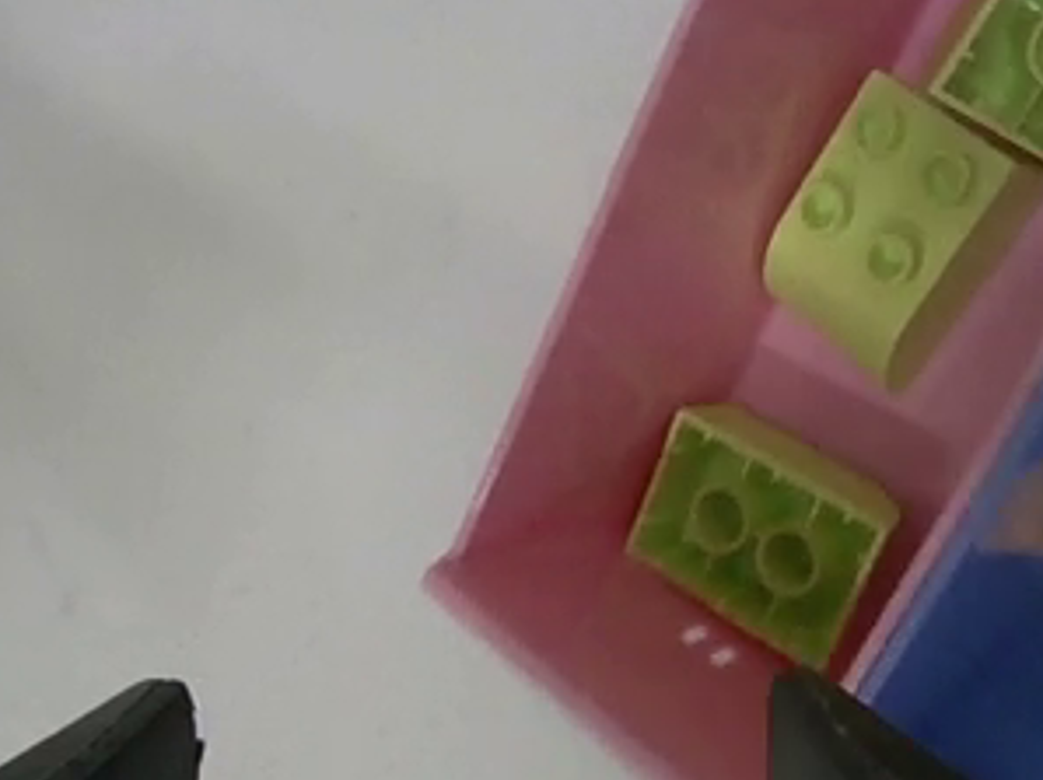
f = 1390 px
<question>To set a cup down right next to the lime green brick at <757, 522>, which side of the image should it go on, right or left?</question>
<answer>right</answer>
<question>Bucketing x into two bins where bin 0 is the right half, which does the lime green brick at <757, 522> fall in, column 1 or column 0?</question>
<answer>column 0</answer>
